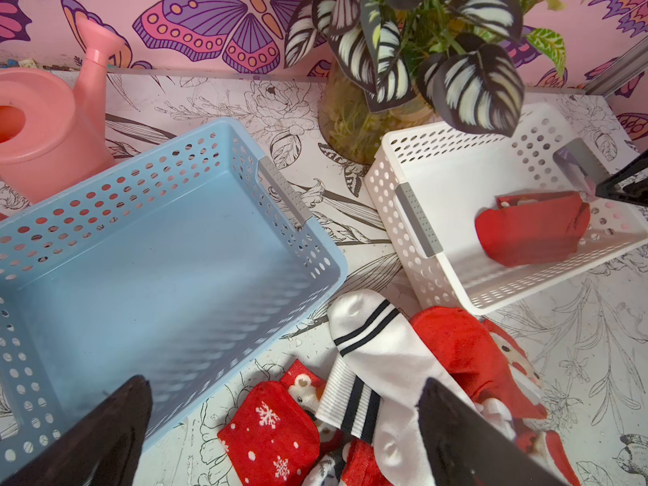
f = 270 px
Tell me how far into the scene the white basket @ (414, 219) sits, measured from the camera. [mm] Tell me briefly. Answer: Looks like 313 mm.
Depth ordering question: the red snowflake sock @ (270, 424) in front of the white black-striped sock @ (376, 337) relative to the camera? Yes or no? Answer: Yes
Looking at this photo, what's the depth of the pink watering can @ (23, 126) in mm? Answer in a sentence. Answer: The depth is 200 mm.
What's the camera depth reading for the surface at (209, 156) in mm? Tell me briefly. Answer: Estimated at 310 mm.
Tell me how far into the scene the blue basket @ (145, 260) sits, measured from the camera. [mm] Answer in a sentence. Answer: It's roughly 289 mm from the lens.
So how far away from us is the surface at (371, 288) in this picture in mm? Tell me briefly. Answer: Maybe 357 mm.
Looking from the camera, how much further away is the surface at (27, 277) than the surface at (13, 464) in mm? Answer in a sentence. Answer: My estimate is 84 mm.
